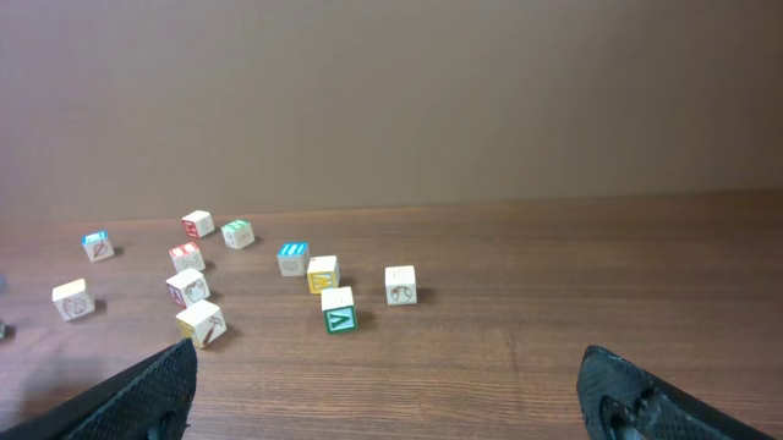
<question>Report the depth value at the green-faced cube at x=338, y=309.
[a] 14.5 inches [b] 20.5 inches</question>
<answer>[a]</answer>
<question>Give the depth of the small wooden cube at x=200, y=319 relative to the camera.
[a] 61.7 inches [b] 7.0 inches [c] 14.5 inches [d] 29.9 inches</question>
<answer>[c]</answer>
<question>For the green-faced cube at x=338, y=309, is its width over 2 inches?
[a] Yes [b] No</question>
<answer>[b]</answer>
<question>Need to know how long the green-faced cube at x=338, y=309 is before moving on.
[a] 1.6 inches [b] 1.1 inches</question>
<answer>[a]</answer>
